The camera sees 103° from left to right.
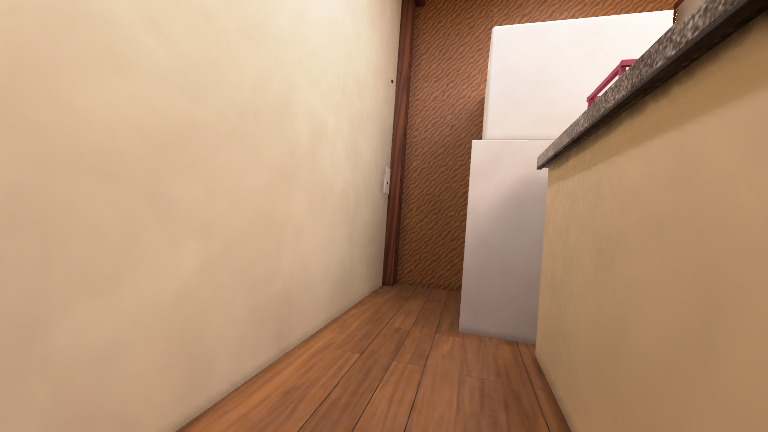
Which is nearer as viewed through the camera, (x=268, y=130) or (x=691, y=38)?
(x=691, y=38)

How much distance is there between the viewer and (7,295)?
0.48 meters

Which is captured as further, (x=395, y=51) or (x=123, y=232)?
(x=395, y=51)

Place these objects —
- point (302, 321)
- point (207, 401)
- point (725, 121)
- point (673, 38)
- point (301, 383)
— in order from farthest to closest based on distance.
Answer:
point (302, 321), point (301, 383), point (207, 401), point (673, 38), point (725, 121)

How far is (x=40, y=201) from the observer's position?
50.5 centimetres

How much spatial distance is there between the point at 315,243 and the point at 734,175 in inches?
50.48

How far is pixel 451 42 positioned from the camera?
2.57m

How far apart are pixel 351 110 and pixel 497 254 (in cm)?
108.9

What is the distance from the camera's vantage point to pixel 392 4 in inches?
90.85

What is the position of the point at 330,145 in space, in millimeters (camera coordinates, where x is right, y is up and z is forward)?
(-257, 339, 1490)

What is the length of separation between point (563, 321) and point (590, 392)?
278 mm

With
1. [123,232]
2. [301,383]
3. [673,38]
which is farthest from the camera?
[301,383]

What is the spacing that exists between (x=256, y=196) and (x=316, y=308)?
2.250 ft

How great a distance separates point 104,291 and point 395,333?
3.893 ft

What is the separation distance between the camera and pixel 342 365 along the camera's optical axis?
117.3cm

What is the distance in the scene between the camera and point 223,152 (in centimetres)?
86.3

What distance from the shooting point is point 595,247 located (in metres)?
0.81

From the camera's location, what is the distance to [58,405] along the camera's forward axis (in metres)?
0.55

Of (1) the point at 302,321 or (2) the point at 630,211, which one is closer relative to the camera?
(2) the point at 630,211

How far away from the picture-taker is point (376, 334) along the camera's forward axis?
1500 mm

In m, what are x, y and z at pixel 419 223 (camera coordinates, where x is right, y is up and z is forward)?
(0.300, -0.063, 2.620)

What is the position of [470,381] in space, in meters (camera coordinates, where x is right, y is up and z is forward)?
(0.313, -0.599, 1.122)

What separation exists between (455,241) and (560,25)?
61.16 inches
